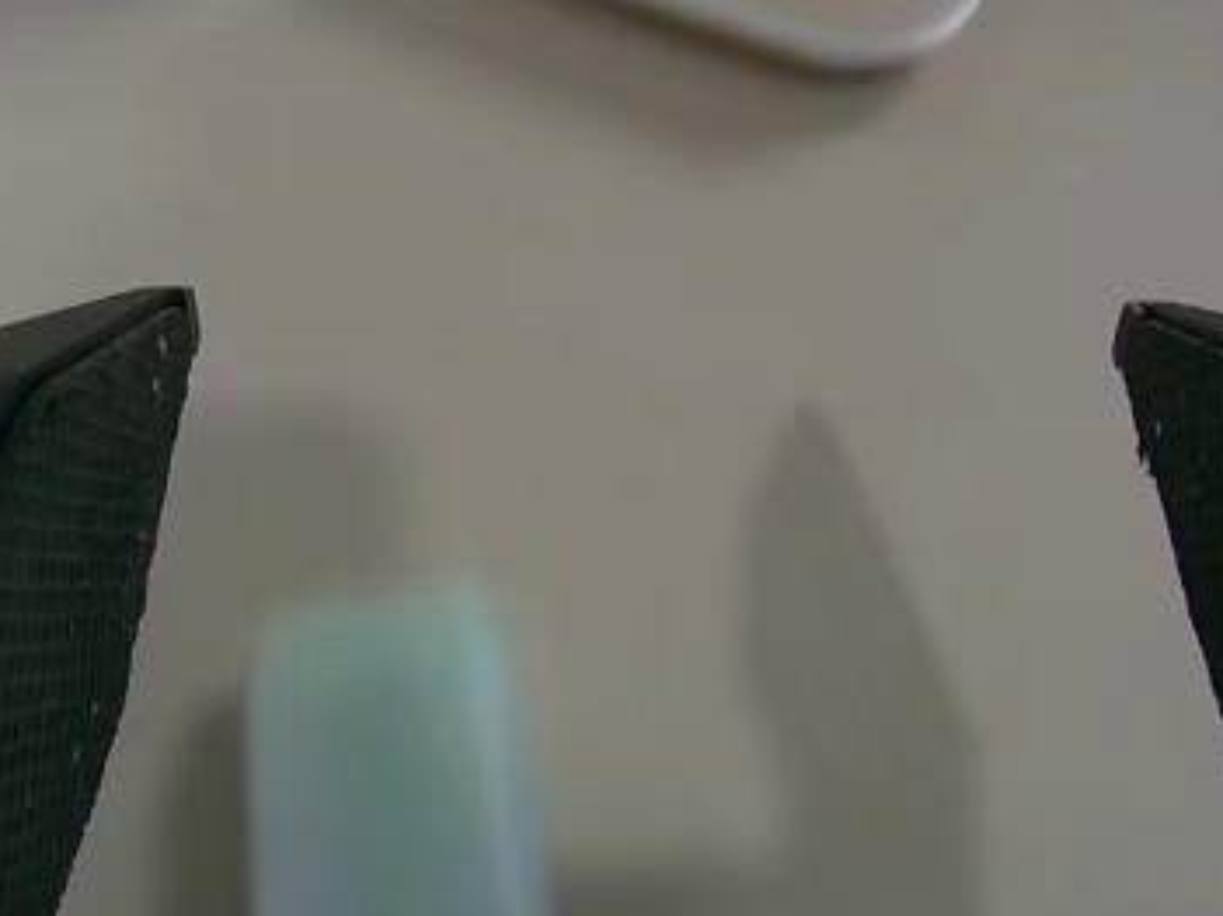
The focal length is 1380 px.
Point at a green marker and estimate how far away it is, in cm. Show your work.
Position in the image: (398, 848)
Opposite edges: (246, 844), (542, 834)
Apparent span = sqrt((542 - 246)**2 + (844 - 834)**2) = 296 px
True span ~ 2.5 cm
Depth = focal length * true span / apparent span = 1380 * 2.5 / 296 = 11.7 cm
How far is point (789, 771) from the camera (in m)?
0.127
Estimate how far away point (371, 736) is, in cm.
11.8
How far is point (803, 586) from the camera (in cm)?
13.9
